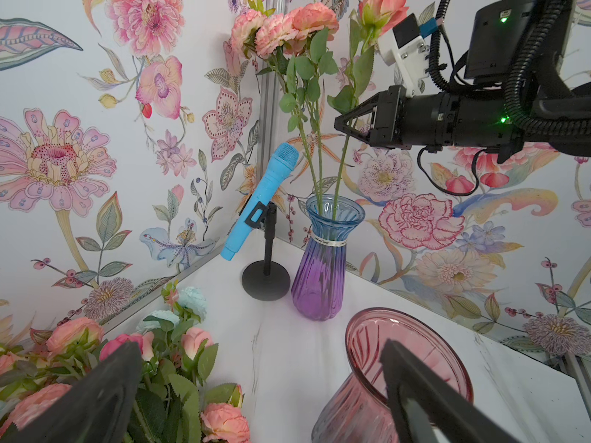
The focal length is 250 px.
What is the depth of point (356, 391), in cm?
23.8
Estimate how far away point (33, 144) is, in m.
0.32
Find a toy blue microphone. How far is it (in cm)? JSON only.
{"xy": [281, 165], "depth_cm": 43.8}
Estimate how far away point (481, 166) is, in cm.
46.8
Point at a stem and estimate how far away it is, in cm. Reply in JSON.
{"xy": [62, 214], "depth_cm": 36.7}
